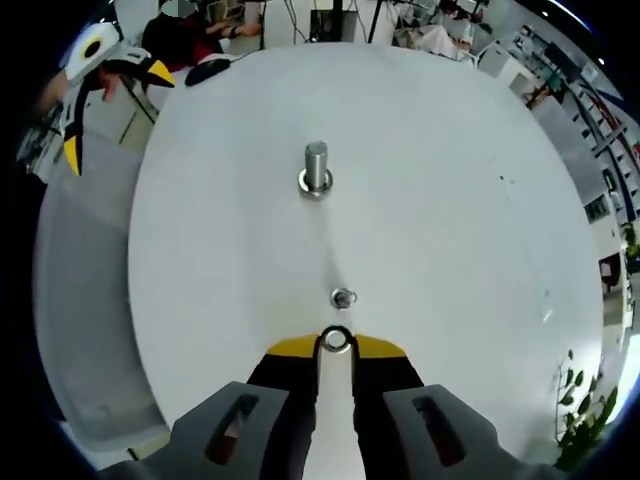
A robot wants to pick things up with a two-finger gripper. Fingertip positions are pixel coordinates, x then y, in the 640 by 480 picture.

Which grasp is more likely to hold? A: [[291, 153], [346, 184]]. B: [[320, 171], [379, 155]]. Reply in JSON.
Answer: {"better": "A", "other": "finger_hits_object"}

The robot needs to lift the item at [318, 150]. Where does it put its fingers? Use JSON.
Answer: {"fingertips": [[282, 178], [347, 159]]}

